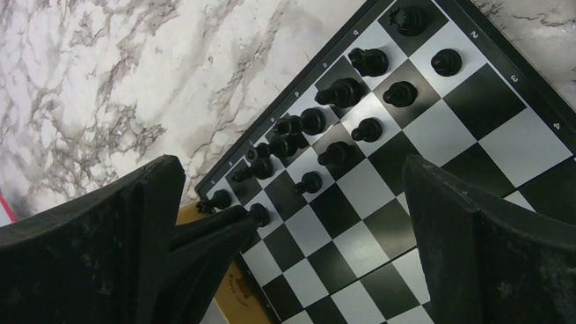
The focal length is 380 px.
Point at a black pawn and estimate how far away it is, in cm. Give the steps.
Pixel: (399, 95)
Endpoints: (392, 104), (412, 84)
Size in the image = √((412 - 392)² + (104 - 84)²) = 28 px
Real size ≈ 1.7 cm
Depth = focal length × real size / size in the image = 380 × 1.7 / 28 = 23.1 cm
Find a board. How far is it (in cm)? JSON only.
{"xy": [487, 121], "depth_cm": 21.2}
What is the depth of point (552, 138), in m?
0.196
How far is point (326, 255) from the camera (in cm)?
28.4
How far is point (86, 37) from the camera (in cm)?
47.6
